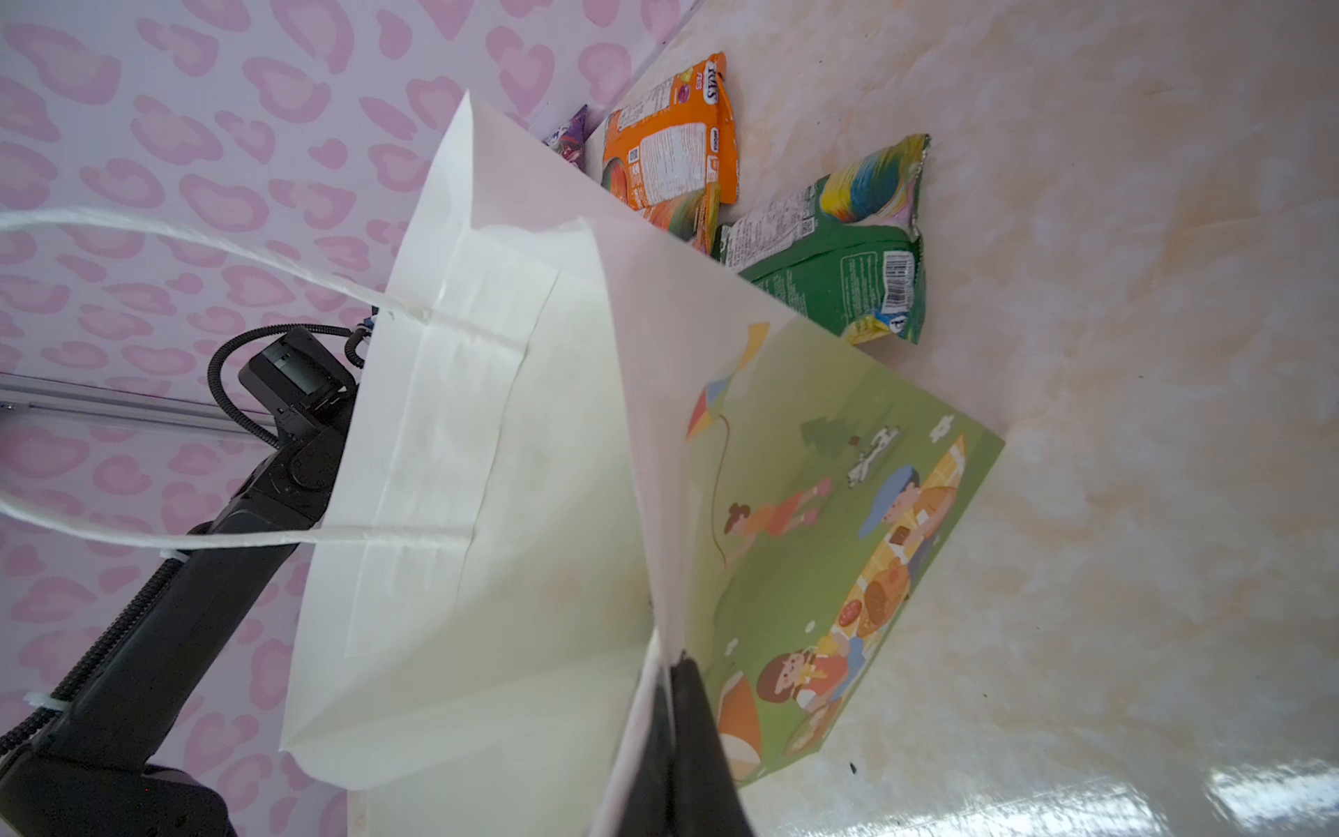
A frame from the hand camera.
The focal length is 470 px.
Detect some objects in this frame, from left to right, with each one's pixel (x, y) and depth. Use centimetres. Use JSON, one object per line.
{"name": "purple snack bag", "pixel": [568, 140], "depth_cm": 52.1}
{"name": "orange snack bag", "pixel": [678, 139], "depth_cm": 40.6}
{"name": "green snack bag", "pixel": [842, 250], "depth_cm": 29.4}

